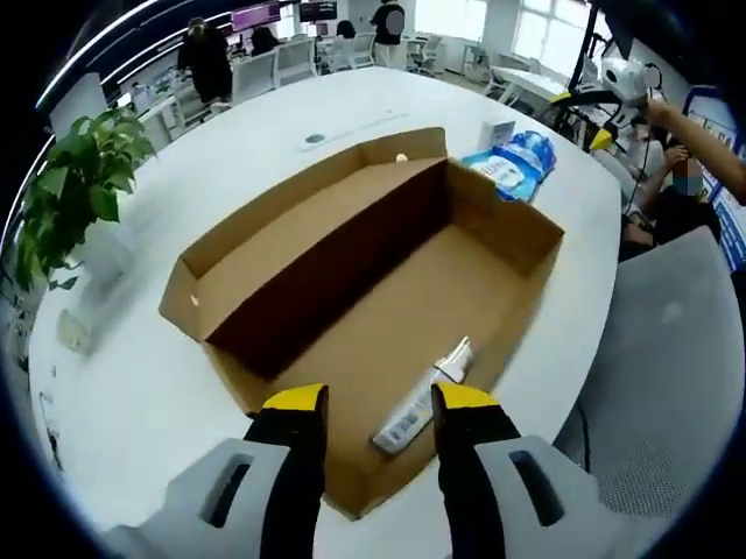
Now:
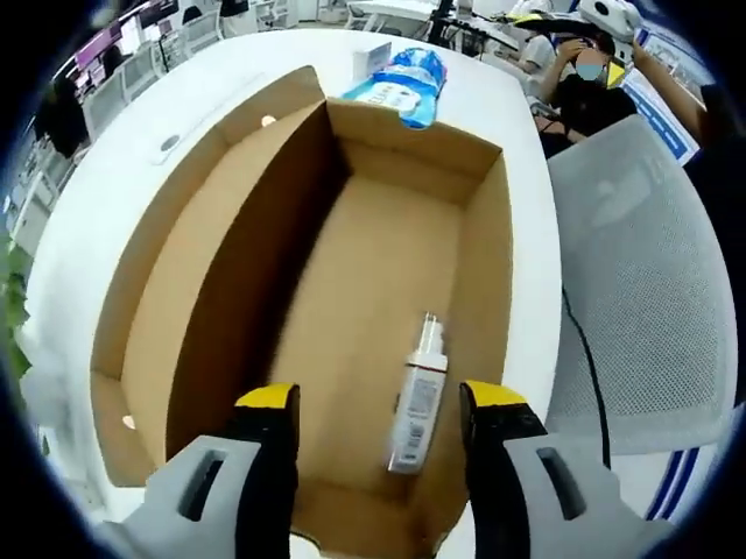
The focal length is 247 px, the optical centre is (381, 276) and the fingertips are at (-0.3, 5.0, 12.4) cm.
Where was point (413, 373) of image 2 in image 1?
[434, 374]
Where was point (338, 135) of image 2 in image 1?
[449, 189]
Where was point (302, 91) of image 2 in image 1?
[431, 145]
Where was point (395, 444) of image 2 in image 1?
[390, 423]
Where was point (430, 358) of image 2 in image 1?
[452, 368]
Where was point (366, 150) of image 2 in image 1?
[467, 207]
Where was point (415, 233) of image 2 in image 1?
[480, 284]
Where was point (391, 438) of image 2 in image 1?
[390, 417]
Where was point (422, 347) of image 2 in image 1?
[450, 359]
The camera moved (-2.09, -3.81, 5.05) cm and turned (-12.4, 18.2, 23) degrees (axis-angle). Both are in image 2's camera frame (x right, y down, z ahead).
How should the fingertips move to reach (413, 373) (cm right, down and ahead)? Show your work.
Match in image 1: (434, 374)
Lens distortion: small
Corrected for the turn = (434, 374) rotated by (12.4, -18.2, -23) degrees = (377, 304)
Disparity in y = 304 − 373 = -69 px
Pixels from centre = 304 − 276 = 28 px
Depth = (focal length × move down − pixels from centre × move ahead) / disparity = (247 × (-3.81) − 28 × 5.05) / (-69) = (-941.07 − 141.4) / (-69) = -1082.47 / (-69) = 15.7 cm
Right of the camera ≈ 2.1 cm
Down from the camera ≈ 6.5 cm
From the fingertips = (right, down, depth) − fingertips = (2.1, 6.5, 15.7) − (-0.3, 5.0, 12.4) = (2.4, 1.5, 3.3) cm
Between the fingers? no
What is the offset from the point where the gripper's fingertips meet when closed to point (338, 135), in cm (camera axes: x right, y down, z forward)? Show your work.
Match in image 1: (449, 189)
Lens distortion: too large to triangulate
Depth ≈ 18.7 cm
Right of the camera ≈ -3.8 cm
Down from the camera ≈ -12.3 cm
From the fingertips = (right, down, depth) − fingertips = (-3.8, -12.3, 18.7) − (-0.3, 5.0, 12.4) = (-3.5, -17.3, 6.3) cm
Between the fingers? no
